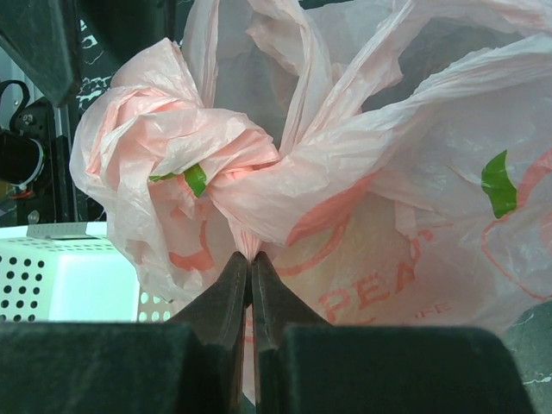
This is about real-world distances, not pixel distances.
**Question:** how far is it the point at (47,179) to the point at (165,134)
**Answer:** It's about 41.9 cm.

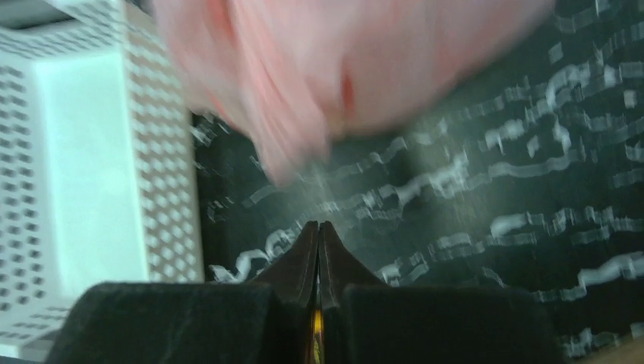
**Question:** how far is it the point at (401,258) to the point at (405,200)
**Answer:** It's about 5.0 cm.

